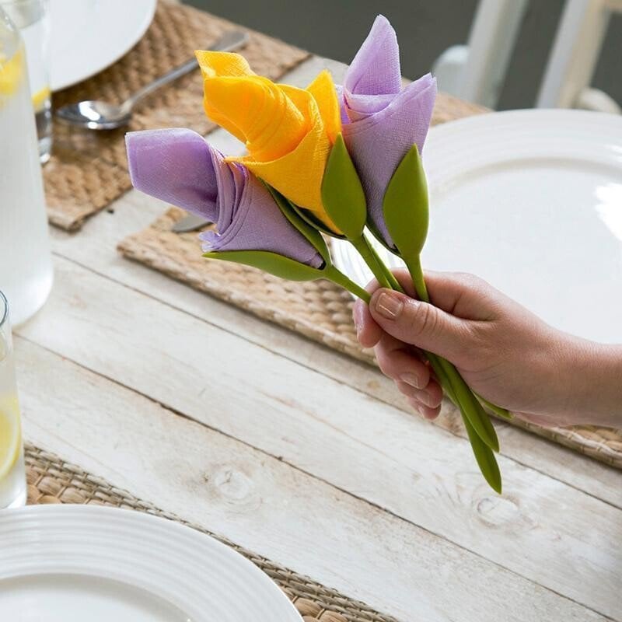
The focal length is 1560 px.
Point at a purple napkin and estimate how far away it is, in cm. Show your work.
Pixel: (382, 114)
Endpoints: (385, 18), (386, 243)
Size in the image = sqrt((386 - 385)^2 + (243 - 18)^2) = 225 px
Real size ≈ 10.7 cm
Depth = focal length * real size / size in the image = 1560 * 10.7 / 225 = 74.2 cm
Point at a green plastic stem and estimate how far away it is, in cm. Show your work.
Pixel: (453, 375)
Endpoints: (407, 260), (497, 451)
Size in the image = sqrt((497 - 407)^2 + (451 - 260)^2) = 211 px
Real size ≈ 11.6 cm
Depth = focal length * real size / size in the image = 1560 * 11.6 / 211 = 85.8 cm
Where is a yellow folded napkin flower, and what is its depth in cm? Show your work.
Pixel: (274, 126)
Endpoints: (207, 51), (340, 232)
Size in the image = sqrt((340 - 207)^2 + (232 - 51)^2) = 225 px
Real size ≈ 10.4 cm
Depth = focal length * real size / size in the image = 1560 * 10.4 / 225 = 72.1 cm
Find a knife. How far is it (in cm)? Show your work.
Pixel: (190, 224)
Endpoints: (170, 228), (211, 221)
Size in the image = sqrt((211 - 170)^2 + (228 - 221)^2) = 42 px
Real size ≈ 3.0 cm
Depth = focal length * real size / size in the image = 1560 * 3.0 / 42 = 111.4 cm
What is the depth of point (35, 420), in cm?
97.1
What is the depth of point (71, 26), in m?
1.299
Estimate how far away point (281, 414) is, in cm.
99.1
